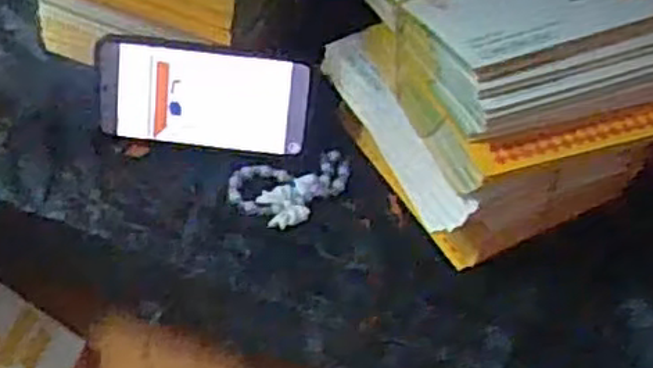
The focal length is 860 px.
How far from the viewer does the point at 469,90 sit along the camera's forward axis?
1.645 feet

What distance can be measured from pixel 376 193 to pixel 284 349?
136 millimetres

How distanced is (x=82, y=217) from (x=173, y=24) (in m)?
0.156

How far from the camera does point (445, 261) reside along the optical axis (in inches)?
23.76

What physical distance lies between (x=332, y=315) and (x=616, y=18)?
0.260 m

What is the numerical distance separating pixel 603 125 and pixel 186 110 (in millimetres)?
295

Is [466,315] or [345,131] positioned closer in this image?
[466,315]

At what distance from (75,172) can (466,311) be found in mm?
295

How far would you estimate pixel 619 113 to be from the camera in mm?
533

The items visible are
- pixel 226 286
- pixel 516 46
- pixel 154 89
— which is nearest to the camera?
pixel 516 46

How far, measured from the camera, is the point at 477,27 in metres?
0.516

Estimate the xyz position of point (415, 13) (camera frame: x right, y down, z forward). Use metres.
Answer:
(0.054, -0.104, 0.530)

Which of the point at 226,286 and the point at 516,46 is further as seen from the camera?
the point at 226,286

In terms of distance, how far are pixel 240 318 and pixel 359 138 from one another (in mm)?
172

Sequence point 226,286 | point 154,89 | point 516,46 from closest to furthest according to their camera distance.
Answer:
1. point 516,46
2. point 226,286
3. point 154,89

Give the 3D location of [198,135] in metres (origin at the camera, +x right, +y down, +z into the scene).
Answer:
(-0.095, -0.036, 0.644)

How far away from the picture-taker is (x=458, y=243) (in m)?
0.602

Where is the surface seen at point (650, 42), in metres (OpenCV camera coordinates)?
(0.200, -0.087, 0.532)

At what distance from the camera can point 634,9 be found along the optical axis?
0.533 meters

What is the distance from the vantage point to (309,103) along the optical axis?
63.8 centimetres

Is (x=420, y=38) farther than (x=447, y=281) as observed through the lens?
No

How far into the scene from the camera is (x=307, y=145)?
0.651 metres

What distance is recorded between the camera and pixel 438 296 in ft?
1.925
